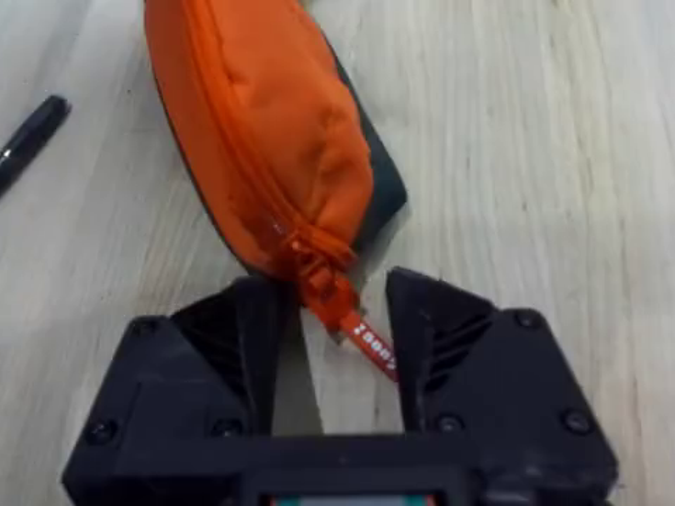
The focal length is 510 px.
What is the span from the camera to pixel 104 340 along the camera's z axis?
0.748 ft

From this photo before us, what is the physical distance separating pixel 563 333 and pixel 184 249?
0.165 meters

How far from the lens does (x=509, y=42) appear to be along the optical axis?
25.2cm

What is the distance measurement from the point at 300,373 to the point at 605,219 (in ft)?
0.444

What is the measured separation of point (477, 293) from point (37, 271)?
0.684ft

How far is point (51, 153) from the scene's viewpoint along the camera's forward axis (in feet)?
0.934

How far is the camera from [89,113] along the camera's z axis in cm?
29.2

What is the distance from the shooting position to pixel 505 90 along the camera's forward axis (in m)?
0.241

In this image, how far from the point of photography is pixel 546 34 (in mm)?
249

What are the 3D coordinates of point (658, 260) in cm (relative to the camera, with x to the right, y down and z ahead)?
(12.0, 0.3, 19.4)

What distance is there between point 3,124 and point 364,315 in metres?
0.253

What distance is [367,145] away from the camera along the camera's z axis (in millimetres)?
210

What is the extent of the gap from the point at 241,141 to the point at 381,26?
6.07 inches

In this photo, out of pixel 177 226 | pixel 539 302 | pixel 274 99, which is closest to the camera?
pixel 274 99

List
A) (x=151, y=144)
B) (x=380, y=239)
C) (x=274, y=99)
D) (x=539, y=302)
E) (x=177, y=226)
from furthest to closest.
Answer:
(x=151, y=144) → (x=177, y=226) → (x=380, y=239) → (x=539, y=302) → (x=274, y=99)

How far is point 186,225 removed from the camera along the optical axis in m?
0.245

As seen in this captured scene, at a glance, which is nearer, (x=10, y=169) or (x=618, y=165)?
(x=618, y=165)

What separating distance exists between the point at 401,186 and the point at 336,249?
0.048 meters

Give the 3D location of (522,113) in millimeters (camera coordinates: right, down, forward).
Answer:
(84, -64, 234)

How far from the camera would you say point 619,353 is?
184 millimetres

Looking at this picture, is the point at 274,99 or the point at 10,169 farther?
the point at 10,169

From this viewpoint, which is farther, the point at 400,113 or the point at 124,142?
the point at 124,142

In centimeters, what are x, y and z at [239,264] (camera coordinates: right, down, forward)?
(-4.3, 0.5, 22.8)
